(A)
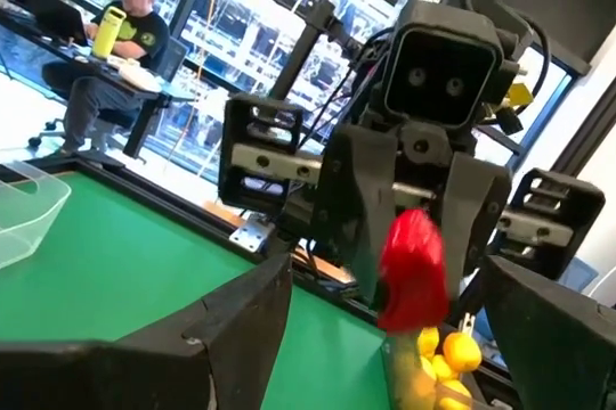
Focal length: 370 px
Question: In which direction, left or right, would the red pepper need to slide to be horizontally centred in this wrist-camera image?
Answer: left

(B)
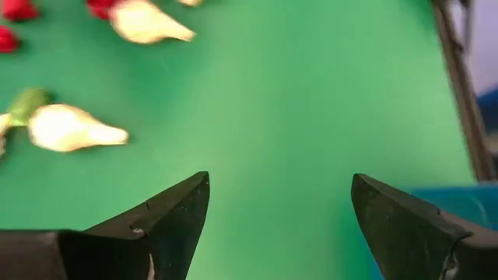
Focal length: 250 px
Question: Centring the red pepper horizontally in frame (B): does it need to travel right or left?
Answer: right

